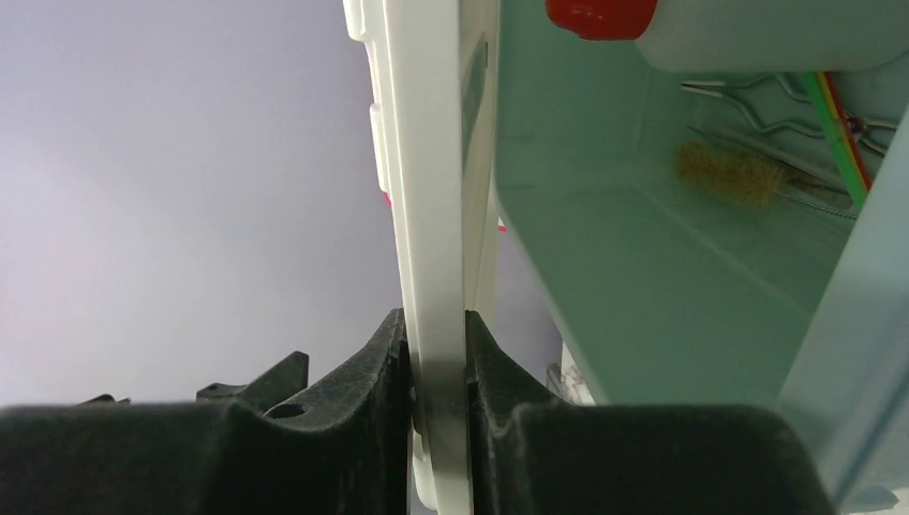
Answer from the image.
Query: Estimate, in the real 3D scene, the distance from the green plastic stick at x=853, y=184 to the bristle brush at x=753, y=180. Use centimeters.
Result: 6.4 centimeters
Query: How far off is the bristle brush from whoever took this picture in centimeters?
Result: 27.4 centimeters
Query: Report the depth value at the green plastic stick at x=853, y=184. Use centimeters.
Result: 21.1 centimeters
